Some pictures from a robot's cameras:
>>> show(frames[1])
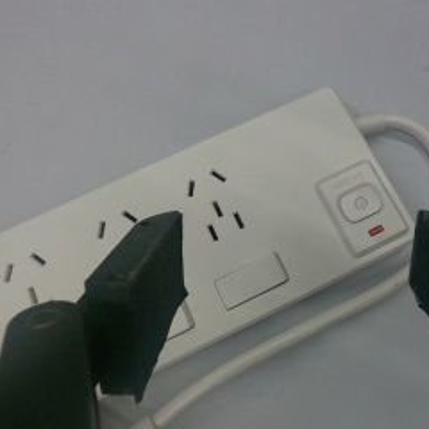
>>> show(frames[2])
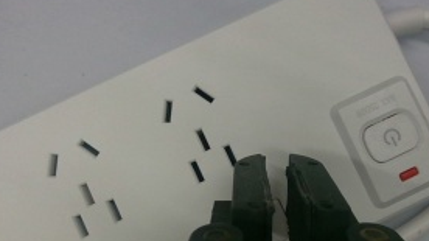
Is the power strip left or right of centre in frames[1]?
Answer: right
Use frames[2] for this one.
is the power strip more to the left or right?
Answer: left
